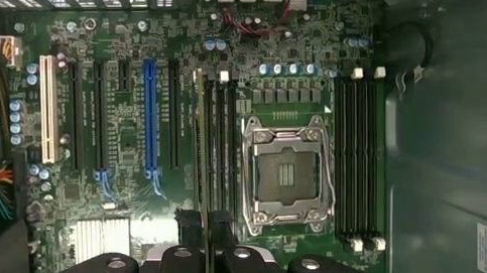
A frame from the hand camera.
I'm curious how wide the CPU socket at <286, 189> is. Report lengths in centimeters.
7.6 cm
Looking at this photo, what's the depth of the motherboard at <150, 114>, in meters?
0.327 m
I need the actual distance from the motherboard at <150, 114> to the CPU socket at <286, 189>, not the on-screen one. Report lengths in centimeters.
13.5 cm
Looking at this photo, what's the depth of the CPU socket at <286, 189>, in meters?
0.344 m
